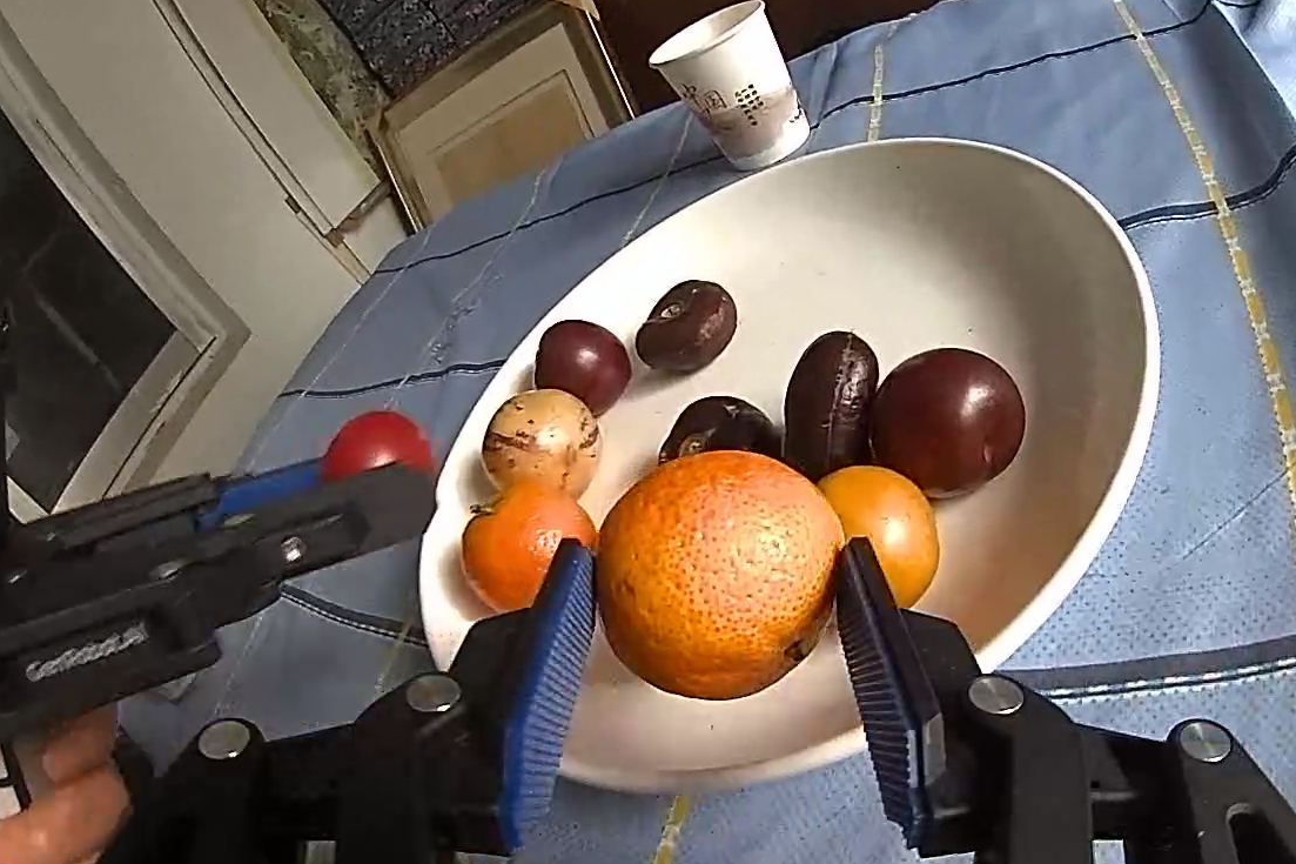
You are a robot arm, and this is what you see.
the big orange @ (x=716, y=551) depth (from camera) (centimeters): 11.7
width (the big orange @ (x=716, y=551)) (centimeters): 4.1
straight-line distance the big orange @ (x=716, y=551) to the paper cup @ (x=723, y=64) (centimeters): 31.4
